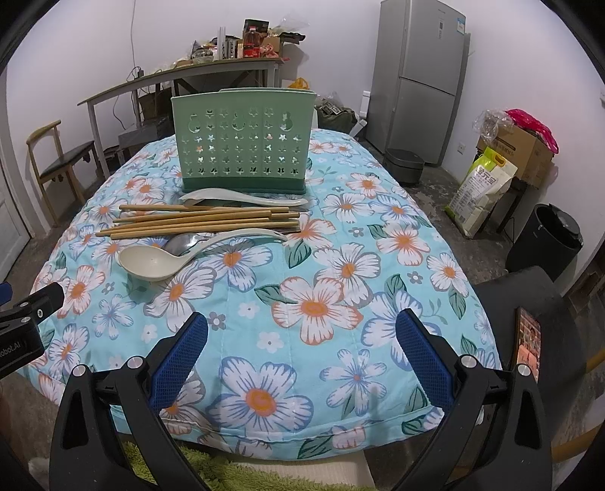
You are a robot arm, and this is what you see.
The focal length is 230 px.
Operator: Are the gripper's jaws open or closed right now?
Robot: The gripper is open.
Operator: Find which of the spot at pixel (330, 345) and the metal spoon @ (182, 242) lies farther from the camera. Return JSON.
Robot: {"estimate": "metal spoon @ (182, 242)"}
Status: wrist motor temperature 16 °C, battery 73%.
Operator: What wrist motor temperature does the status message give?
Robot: 16 °C
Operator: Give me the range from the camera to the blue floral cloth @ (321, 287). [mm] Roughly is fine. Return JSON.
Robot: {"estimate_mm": 201}
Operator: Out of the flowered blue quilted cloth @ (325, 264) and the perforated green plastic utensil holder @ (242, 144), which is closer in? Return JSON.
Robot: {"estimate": "flowered blue quilted cloth"}
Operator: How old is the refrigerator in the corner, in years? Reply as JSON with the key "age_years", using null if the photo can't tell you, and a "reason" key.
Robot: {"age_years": null, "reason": "The photo can't show how old the refrigerator is."}
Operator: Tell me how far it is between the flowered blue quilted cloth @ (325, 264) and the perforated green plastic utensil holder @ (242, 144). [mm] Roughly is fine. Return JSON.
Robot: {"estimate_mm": 183}
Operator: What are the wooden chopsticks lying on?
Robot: The table with the floral cloth
